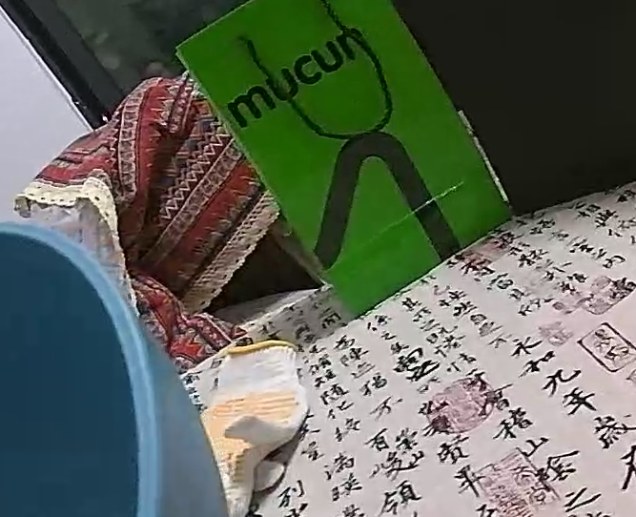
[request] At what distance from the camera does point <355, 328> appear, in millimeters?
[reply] Approx. 608 millimeters
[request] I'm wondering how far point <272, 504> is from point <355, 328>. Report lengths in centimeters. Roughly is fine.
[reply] Approx. 20 centimeters
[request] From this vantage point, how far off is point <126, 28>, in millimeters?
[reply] Approx. 1986 millimeters
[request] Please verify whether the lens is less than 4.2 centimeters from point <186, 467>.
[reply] No
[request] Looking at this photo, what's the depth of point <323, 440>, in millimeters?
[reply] Approx. 480 millimeters
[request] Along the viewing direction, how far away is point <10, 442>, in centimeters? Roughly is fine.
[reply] Approx. 17 centimeters
